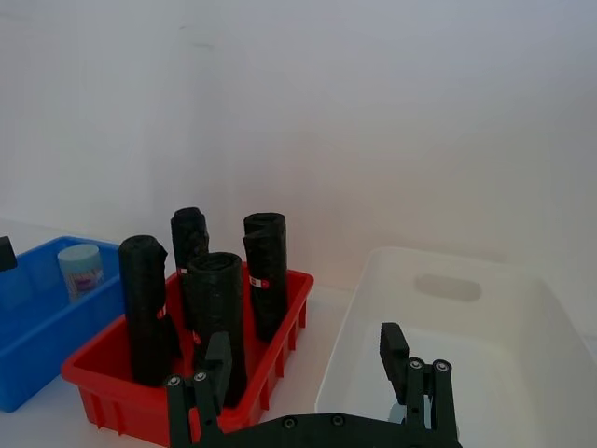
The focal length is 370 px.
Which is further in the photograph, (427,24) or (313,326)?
(313,326)

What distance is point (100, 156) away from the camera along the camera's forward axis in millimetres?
648

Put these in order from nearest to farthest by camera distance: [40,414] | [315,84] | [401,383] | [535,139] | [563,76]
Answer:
[401,383], [40,414], [563,76], [535,139], [315,84]

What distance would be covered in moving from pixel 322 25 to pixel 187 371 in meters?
0.45

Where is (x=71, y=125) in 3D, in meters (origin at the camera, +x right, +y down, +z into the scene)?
(-0.398, -0.175, 0.642)

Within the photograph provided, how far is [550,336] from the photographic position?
0.36 meters

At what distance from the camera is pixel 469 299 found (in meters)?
0.45

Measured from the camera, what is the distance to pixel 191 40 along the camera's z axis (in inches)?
20.62

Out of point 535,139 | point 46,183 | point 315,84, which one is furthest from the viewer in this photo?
point 46,183

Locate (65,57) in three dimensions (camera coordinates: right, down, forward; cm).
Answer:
(-37.9, -27.4, 59.6)

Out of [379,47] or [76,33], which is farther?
[76,33]

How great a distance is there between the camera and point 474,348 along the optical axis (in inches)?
17.63

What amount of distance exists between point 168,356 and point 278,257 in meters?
0.16

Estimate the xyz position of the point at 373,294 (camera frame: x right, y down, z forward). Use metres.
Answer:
(0.097, 0.089, 0.467)

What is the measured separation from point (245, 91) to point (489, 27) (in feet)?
1.03

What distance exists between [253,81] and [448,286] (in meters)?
0.38

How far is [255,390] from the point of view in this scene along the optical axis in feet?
1.00

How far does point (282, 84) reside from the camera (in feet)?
1.66

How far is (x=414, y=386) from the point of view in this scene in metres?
0.13

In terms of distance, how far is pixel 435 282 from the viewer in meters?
0.46

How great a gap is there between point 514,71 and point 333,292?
1.238 feet

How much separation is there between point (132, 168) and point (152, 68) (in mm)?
173

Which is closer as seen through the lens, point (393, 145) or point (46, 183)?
point (393, 145)
